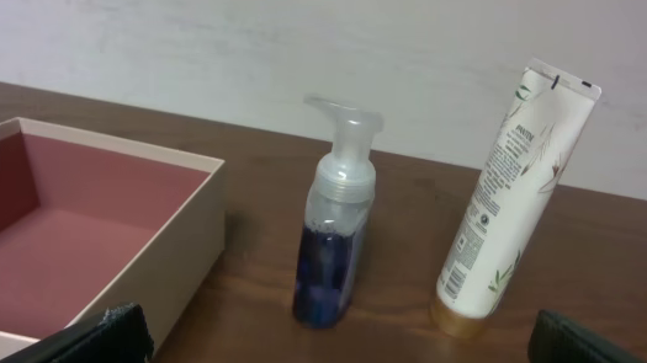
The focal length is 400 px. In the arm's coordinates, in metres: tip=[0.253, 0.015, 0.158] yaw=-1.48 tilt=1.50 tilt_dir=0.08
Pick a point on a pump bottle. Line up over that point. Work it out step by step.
Pump bottle: at (333, 233)
Spot straight below the gripper: below the picture
Gap right in the picture ≈ 0.007 m
Gap up in the picture ≈ 0.155 m
Picture right, in the arm's axes = (cos(yaw), sin(yaw)) = (cos(-1.48), sin(-1.48)) = (0.091, -0.996)
Picture up, in the arm's axes = (-sin(yaw), cos(yaw)) = (0.996, 0.091)
Move = gap right * picture right + gap up * picture up = 0.007 * (0.091, -0.996) + 0.155 * (0.996, 0.091) = (0.155, 0.007) m
Target = tip + move = (0.253, 0.015) + (0.155, 0.007) = (0.408, 0.022) m
Distance to move = sqrt(0.155^2 + 0.007^2) = 0.155 m
Lined up before the move (within 0.02 m)? 0.155 >= 0.02, so no
